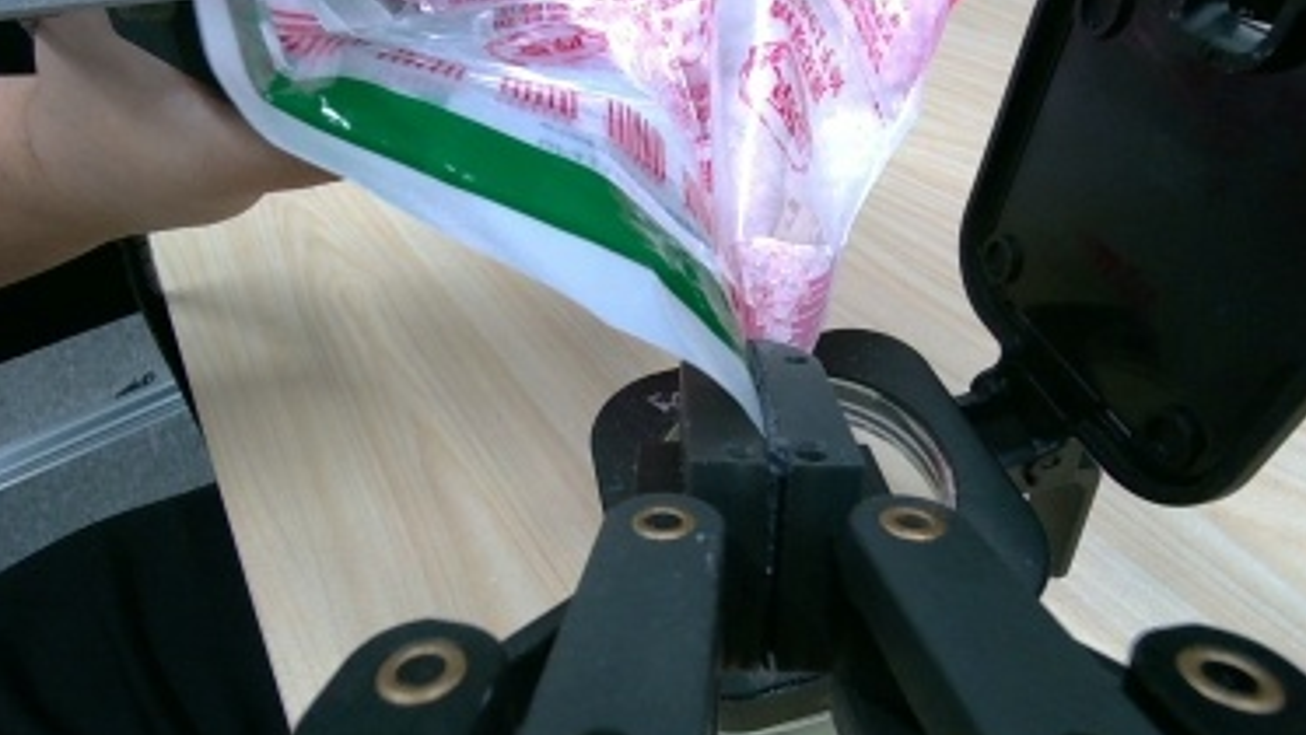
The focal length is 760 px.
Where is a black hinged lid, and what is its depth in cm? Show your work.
Location: (1192, 225)
Edges: (1120, 478), (1262, 27)
Span in the image = sqrt((1262 - 1120)^2 + (478 - 27)^2) = 473 px
Real span: about 6.8 cm
Distance from the camera = focal length * real span / span in the image = 760 * 6.8 / 473 = 10.9 cm
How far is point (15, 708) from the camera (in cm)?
32.0
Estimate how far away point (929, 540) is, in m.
0.071
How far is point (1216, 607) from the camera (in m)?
0.200
